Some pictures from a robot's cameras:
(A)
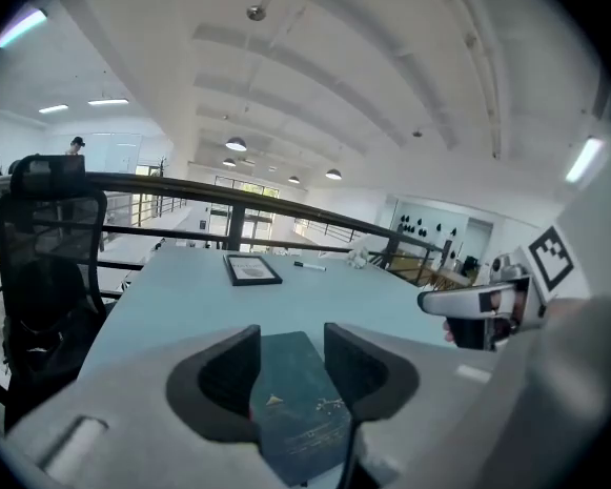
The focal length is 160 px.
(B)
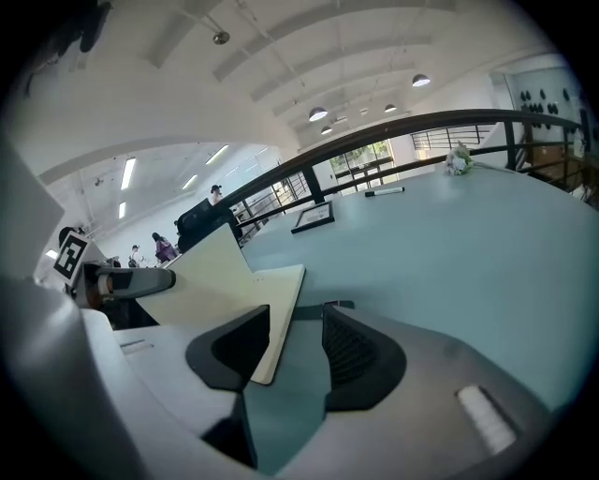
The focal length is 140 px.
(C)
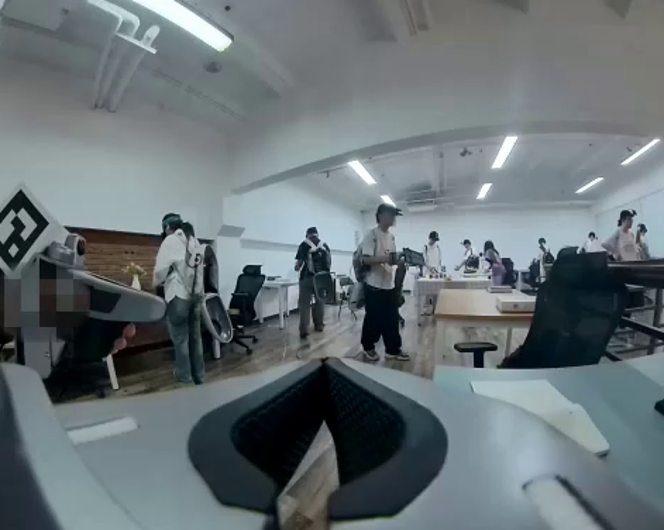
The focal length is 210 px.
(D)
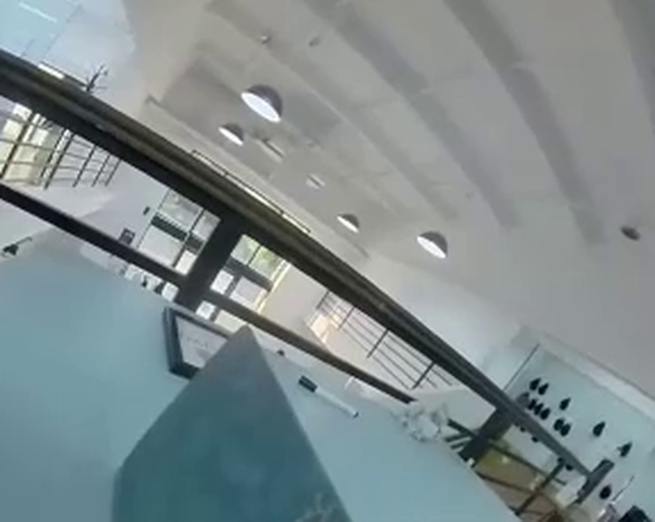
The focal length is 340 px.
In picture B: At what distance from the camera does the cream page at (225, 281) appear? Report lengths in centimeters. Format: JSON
{"value_cm": 19.3}

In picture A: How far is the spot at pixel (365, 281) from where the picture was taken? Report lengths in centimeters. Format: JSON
{"value_cm": 68.9}

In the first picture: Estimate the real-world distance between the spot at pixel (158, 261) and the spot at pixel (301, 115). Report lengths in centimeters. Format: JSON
{"value_cm": 487.8}

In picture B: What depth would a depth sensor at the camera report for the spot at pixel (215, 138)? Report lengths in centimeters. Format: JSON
{"value_cm": 204.9}

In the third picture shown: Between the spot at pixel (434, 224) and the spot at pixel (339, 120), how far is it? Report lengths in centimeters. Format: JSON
{"value_cm": 431.0}

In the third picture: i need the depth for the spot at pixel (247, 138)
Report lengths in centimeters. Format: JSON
{"value_cm": 255.1}

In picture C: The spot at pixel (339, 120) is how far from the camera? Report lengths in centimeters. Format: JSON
{"value_cm": 190.2}

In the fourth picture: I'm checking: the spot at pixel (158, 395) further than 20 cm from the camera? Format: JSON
{"value": true}

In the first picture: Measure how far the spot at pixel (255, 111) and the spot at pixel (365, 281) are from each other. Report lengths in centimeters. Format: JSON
{"value_cm": 504.8}

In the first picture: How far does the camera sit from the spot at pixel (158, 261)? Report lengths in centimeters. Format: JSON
{"value_cm": 36.4}

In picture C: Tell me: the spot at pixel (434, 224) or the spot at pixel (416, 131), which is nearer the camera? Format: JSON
{"value": "spot at pixel (416, 131)"}

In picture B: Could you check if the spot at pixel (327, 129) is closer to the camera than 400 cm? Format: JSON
{"value": false}

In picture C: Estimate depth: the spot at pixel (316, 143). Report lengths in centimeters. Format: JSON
{"value_cm": 203.9}

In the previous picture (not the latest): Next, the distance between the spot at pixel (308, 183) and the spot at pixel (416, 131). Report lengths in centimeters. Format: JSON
{"value_cm": 294.7}

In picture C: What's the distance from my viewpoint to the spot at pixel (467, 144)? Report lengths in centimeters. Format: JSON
{"value_cm": 333.9}

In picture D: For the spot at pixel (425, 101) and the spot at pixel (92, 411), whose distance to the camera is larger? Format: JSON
{"value": "spot at pixel (425, 101)"}

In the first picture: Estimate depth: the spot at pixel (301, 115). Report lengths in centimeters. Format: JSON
{"value_cm": 365.1}

